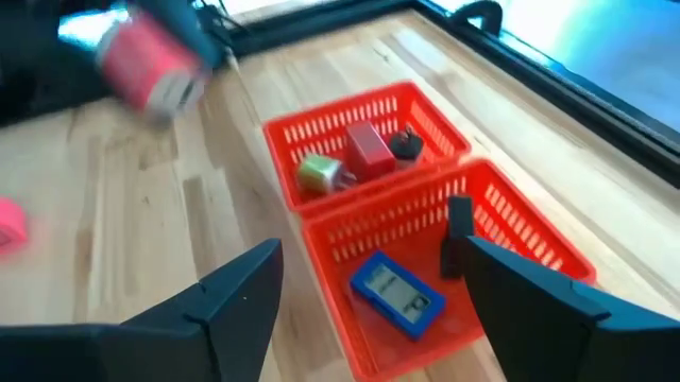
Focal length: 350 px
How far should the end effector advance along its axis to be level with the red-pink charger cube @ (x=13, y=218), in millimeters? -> Around 194 mm
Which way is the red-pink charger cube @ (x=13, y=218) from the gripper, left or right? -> Left
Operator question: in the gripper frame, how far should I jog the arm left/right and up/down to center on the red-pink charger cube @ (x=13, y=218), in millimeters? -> Left 325 mm, then down 82 mm
